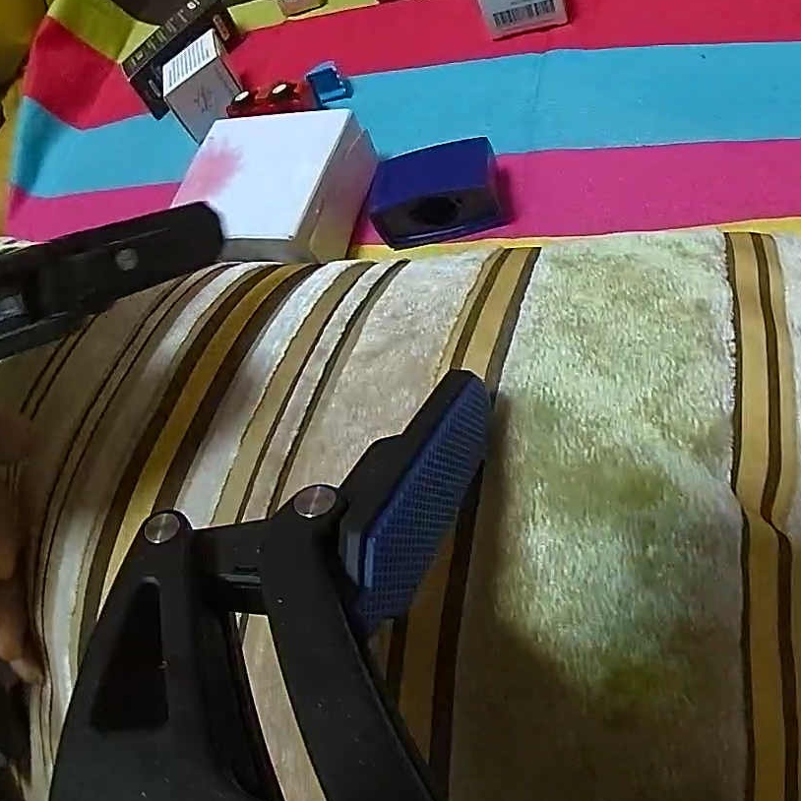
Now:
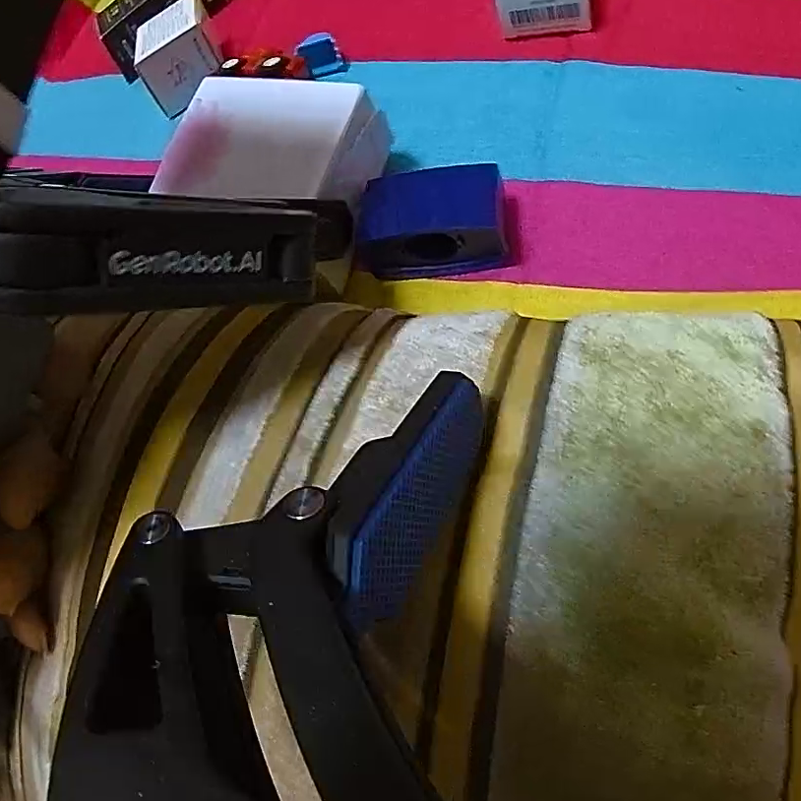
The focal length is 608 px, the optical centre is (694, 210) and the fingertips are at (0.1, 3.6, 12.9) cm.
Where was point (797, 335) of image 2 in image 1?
[747, 241]
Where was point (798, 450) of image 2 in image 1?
[742, 326]
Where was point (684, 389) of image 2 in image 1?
[637, 279]
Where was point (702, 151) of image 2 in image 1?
[672, 112]
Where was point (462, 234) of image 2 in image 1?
[459, 196]
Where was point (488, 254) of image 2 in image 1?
[485, 215]
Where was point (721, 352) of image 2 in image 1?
[673, 253]
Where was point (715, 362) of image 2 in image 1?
[667, 259]
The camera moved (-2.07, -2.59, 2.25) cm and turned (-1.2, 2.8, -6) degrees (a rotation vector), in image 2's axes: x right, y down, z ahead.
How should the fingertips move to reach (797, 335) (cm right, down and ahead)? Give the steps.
Same point in image 1: (747, 241)
Lens distortion: small
Without the rotation = (747, 241) rotated by (1.2, -2.8, 6) degrees = (714, 232)
Disparity in y = 232 - 335 = -103 px
Pixels from centre = 232 - 210 = 22 px
Depth = (focal length * move down - pixels from centre * move ahead) / disparity = (608 * (-2.59) - 22 * 2.25) / (-103) = (-1574.72 - 49.5) / (-103) = -1624.22 / (-103) = 15.8 cm
Right of the camera = (x - centre x) * depth / focal length = (797 - 694) * 15.8 / 608 = 2.7 cm
Down from the camera = (y - centre y) * depth / focal length = (335 - 210) * 15.8 / 608 = 3.2 cm
Offset = (right, down, depth) - fingertips = (2.7, 3.2, 15.8) - (0.1, 3.6, 12.9) = (2.6, -0.4, 2.9) cm
Between the fingers? no
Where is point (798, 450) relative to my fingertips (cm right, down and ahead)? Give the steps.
Same point in image 1: (742, 326)
Lens distortion: too large to triangulate
Depth: about 12.1 cm
Right of the camera: about 2.2 cm
Down from the camera: about 5.1 cm
Offset = (right, down, depth) - fingertips = (2.2, 5.1, 12.1) - (0.1, 3.6, 12.9) = (2.1, 1.5, -0.8) cm
Between the fingers? maybe
